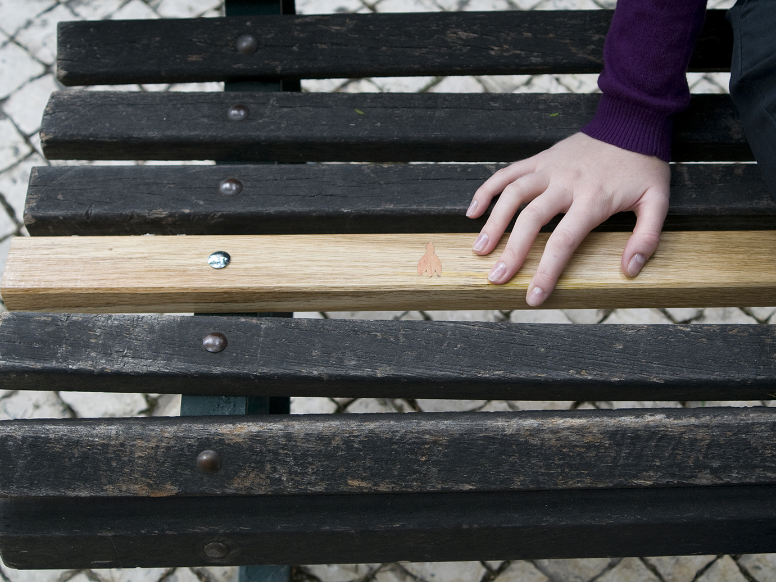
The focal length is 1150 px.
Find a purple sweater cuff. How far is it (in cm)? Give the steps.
Position in the image: (631, 127)
Endpoints: (594, 116), (671, 140)
Span in the image = sqrt((671 - 594)^2 + (140 - 116)^2) = 81 px
True span: about 7.5 cm
Depth = focal length * true span / span in the image = 1150 * 7.5 / 81 = 106.5 cm
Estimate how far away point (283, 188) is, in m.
1.085
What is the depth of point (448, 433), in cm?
96.9
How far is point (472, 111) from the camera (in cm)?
113.3
